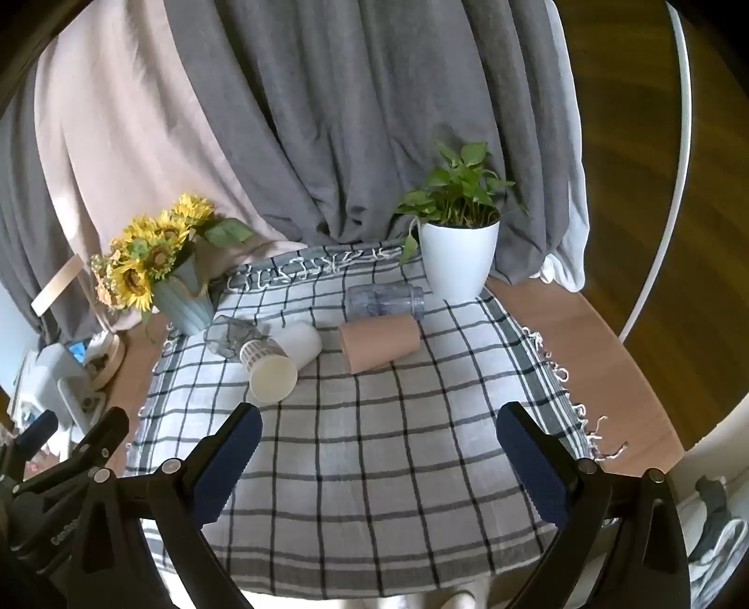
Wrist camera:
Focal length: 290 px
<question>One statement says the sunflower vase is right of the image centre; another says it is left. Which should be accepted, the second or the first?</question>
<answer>The second</answer>
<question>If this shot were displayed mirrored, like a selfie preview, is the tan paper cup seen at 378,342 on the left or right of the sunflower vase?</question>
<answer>Left</answer>
